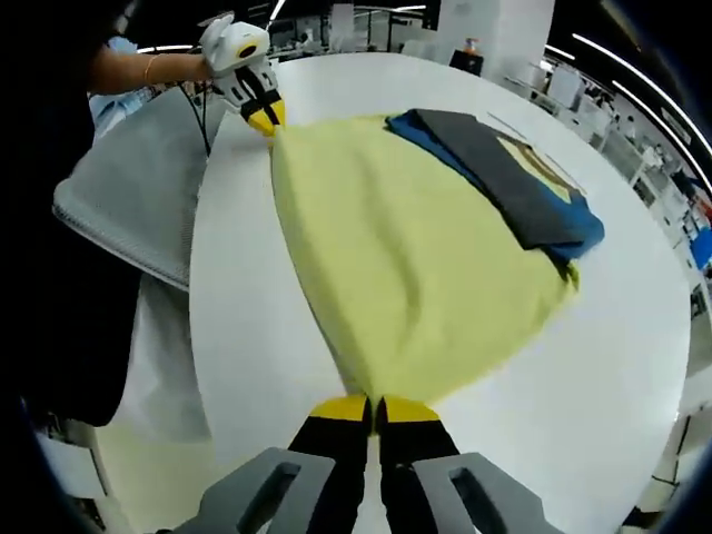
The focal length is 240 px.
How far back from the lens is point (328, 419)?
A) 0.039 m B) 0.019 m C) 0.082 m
C
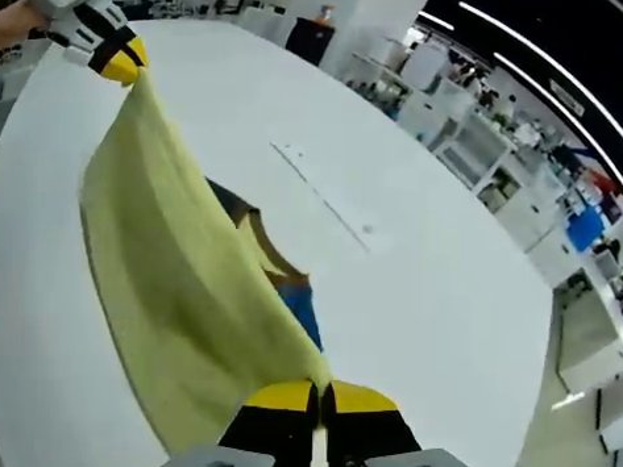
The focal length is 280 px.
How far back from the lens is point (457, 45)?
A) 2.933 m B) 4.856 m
B
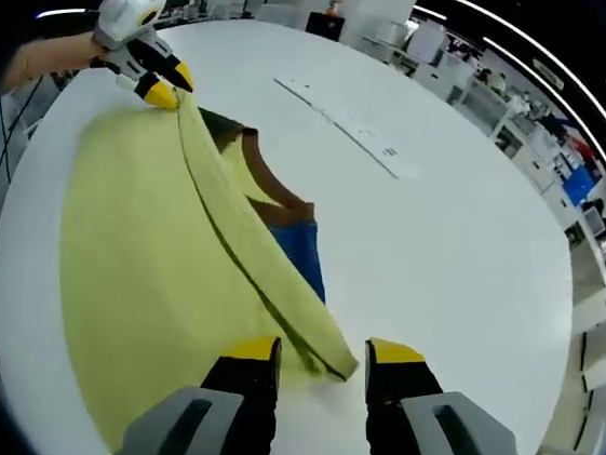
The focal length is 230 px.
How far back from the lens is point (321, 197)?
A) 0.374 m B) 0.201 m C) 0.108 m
B
